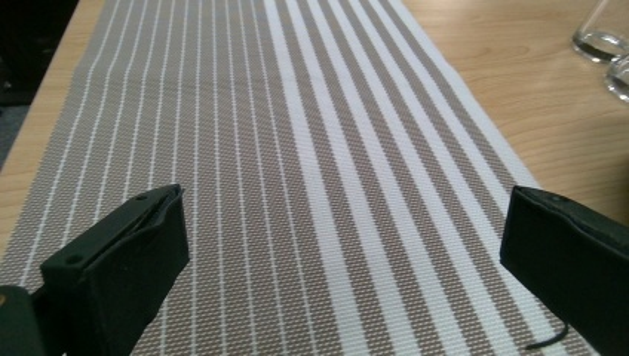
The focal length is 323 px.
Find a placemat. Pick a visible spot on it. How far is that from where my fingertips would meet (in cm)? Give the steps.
Where the fingertips would meet: pixel (341, 199), depth ≈ 11.4 cm
Placemat: pixel (319, 165), depth ≈ 20.4 cm
Forward = object depth − fingertip depth = 20.4 − 11.4 = 9.0 cm
Right of the fingertips ≈ -0.6 cm
Down from the fingertips ≈ -1.5 cm
Distance = √(forward² + right² + down²) = √(9.0² + (-0.6)² + (-1.5)²) = 9.1 cm
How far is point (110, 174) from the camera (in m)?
0.19
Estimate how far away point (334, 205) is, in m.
0.19
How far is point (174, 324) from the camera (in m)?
0.14
